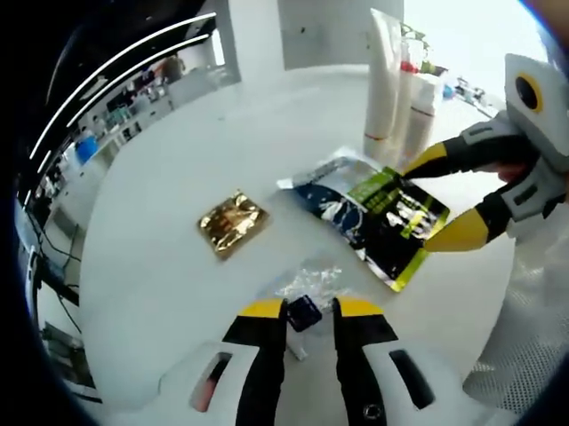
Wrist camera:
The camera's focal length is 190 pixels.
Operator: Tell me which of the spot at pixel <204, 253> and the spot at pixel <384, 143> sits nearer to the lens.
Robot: the spot at pixel <204, 253>
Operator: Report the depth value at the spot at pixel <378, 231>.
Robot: 6.1 inches
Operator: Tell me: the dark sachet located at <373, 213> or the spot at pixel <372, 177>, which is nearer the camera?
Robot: the dark sachet located at <373, 213>
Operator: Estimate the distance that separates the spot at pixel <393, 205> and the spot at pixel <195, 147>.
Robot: 13.8 inches
